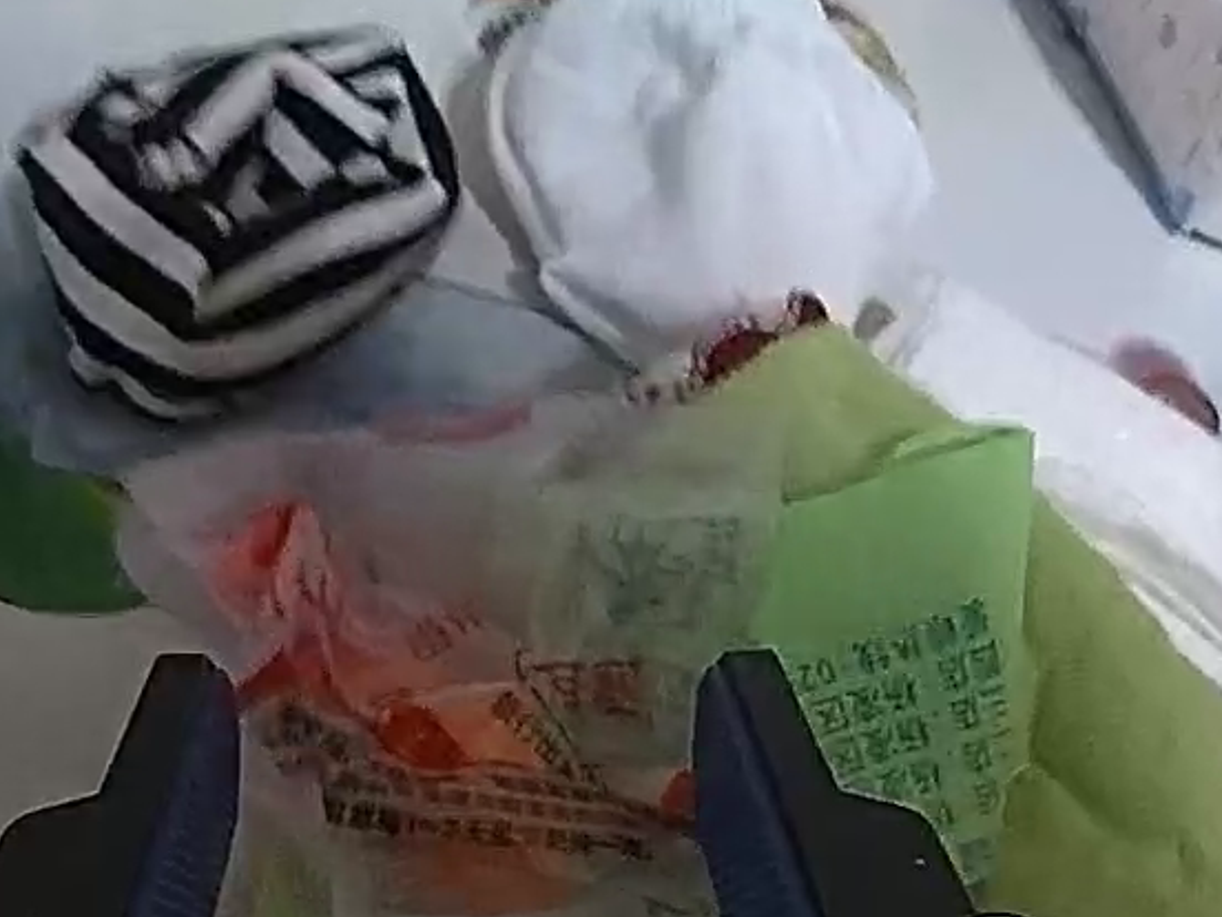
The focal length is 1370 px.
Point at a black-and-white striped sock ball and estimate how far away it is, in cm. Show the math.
Position in the image: (237, 209)
Endpoints: (203, 51), (293, 370)
Span in pixels = √((293 − 203)² + (370 − 51)²) = 331 px
Actual span ≈ 4.3 cm
Depth = focal length × actual span ÷ span in pixels = 1370 × 4.3 ÷ 331 = 17.8 cm
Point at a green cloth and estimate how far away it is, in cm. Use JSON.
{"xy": [1034, 827], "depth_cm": 13.1}
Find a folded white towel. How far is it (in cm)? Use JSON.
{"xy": [1192, 539], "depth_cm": 17.3}
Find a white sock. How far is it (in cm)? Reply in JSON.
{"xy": [694, 142], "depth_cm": 19.2}
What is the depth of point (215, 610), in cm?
16.0
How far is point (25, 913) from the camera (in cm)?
8.2
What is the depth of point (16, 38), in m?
0.224
